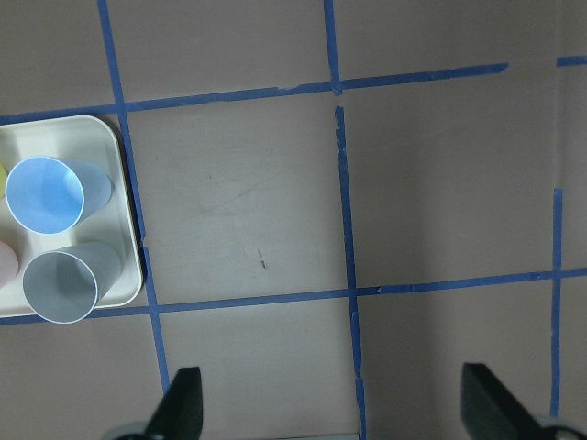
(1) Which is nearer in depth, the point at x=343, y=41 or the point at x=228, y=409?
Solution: the point at x=343, y=41
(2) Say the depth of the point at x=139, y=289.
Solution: approx. 497 mm
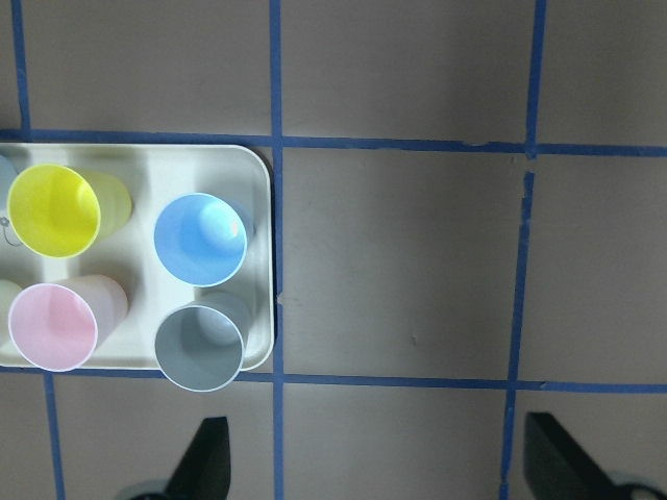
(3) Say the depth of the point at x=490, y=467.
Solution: approx. 513 mm
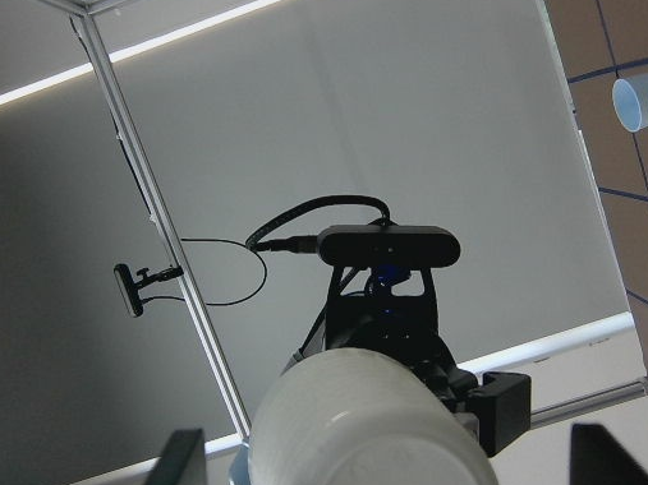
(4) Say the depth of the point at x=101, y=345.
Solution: approx. 2652 mm
